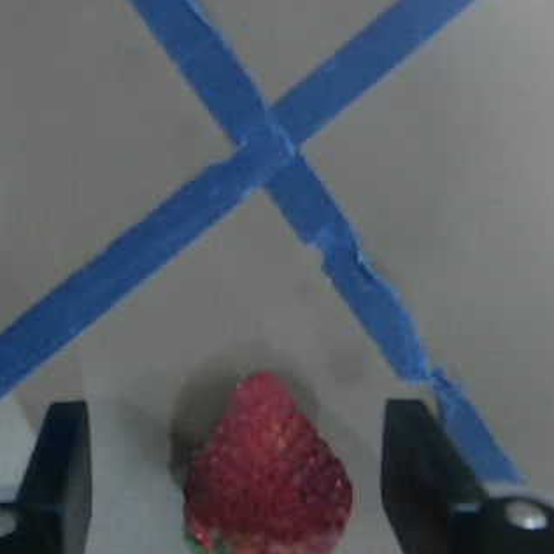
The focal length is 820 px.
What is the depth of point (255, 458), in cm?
14.6
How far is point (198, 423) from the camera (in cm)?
16.3
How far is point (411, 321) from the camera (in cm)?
17.1
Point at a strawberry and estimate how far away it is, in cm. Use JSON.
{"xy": [269, 491], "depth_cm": 14.3}
